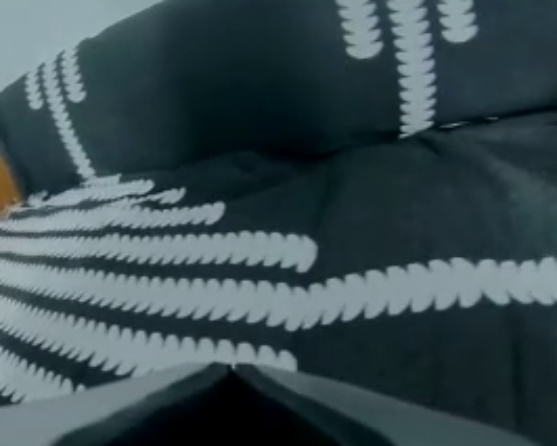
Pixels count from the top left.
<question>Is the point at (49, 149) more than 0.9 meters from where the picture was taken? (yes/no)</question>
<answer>no</answer>
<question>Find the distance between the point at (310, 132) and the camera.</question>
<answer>0.420 meters</answer>
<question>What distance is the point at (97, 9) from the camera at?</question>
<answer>0.424 meters</answer>
